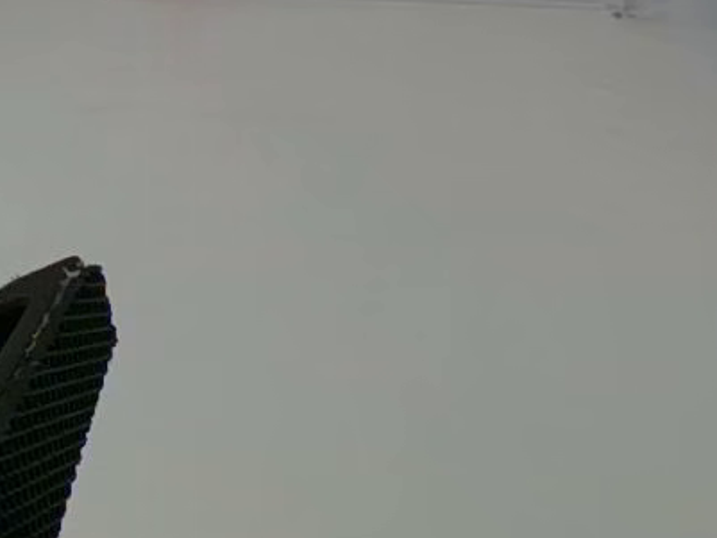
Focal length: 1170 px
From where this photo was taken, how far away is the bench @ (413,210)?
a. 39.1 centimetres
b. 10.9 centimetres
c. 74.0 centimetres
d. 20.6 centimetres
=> a. 39.1 centimetres
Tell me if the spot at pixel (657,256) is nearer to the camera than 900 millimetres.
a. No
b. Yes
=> b. Yes
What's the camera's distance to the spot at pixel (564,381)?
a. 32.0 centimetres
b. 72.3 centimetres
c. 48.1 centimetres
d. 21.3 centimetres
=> a. 32.0 centimetres
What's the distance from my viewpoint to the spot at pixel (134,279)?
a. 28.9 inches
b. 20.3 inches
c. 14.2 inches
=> c. 14.2 inches
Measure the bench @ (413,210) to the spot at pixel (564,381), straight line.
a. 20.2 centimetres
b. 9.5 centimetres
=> b. 9.5 centimetres
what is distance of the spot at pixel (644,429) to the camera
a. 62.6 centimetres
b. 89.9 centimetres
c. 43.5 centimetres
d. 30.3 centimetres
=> d. 30.3 centimetres
